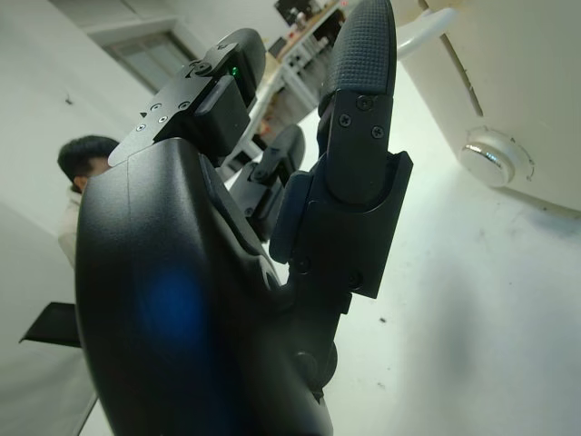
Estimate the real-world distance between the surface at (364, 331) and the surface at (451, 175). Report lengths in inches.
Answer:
5.4 inches
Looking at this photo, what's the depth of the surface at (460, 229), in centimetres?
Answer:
17.9 centimetres
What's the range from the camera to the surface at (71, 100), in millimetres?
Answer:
1719 millimetres
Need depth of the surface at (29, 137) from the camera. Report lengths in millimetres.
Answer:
1446 millimetres
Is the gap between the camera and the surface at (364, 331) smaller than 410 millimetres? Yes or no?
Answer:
yes
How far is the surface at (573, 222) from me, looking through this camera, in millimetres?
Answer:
136 millimetres
